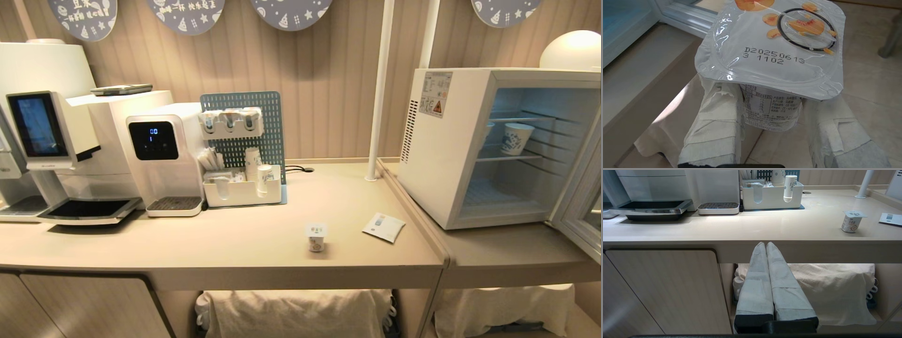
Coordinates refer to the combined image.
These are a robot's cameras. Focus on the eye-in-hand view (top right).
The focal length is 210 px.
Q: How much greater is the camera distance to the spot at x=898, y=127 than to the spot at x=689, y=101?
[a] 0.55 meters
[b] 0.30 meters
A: a
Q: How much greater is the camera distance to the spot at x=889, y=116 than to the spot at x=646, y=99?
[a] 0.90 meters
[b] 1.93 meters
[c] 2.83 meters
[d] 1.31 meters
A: a
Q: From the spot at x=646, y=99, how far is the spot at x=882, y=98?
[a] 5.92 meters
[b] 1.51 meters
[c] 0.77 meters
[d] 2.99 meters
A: b
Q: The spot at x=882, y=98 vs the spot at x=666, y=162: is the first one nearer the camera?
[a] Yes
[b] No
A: b
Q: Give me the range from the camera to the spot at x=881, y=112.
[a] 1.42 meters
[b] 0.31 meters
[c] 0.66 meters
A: a
